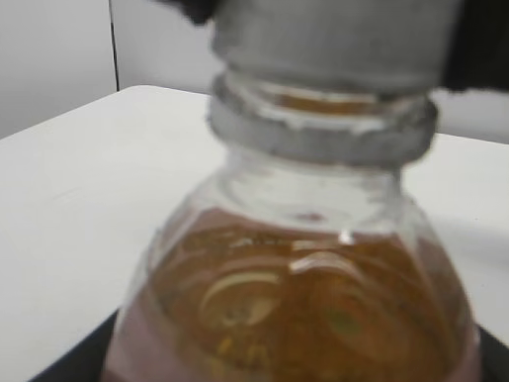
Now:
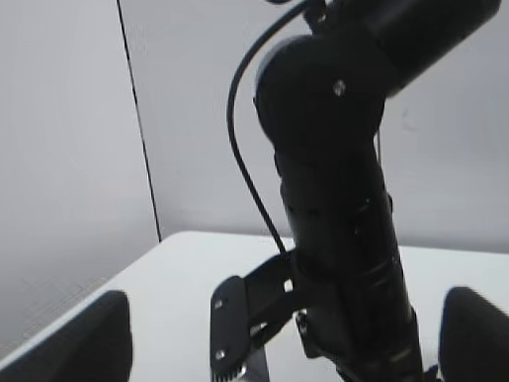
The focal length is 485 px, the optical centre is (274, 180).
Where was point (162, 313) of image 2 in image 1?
[114, 152]
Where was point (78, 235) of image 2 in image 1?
[24, 62]
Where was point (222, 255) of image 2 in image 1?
[187, 111]
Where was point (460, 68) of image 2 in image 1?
out of view
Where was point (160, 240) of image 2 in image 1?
[119, 94]
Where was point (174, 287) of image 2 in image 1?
[130, 131]
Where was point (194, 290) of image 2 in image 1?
[152, 137]
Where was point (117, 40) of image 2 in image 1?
out of view
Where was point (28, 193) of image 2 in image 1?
out of view
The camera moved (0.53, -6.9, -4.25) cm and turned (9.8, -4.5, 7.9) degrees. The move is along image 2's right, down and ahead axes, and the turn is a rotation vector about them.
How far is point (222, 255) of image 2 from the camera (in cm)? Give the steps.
Match in image 1: (187, 111)
Lens distortion: small
Without the rotation = (187, 111) rotated by (-9.8, 4.5, -7.9) degrees = (224, 204)
Shift in y = 204 − 255 = -51 px
Pixels from centre = 204 − 180 = 24 px
Depth = (focal length × move down − pixels from centre × move ahead) ÷ shift = (485 × (-6.9) − 24 × (-4.25)) ÷ (-51) = (-3346.5 − (-102)) ÷ (-51) = -3244.5 ÷ (-51) = 63.6 cm
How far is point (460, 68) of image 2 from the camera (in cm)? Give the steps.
Match in image 1: out of view, so can't triangulate
Depth ≈ 52.4 cm
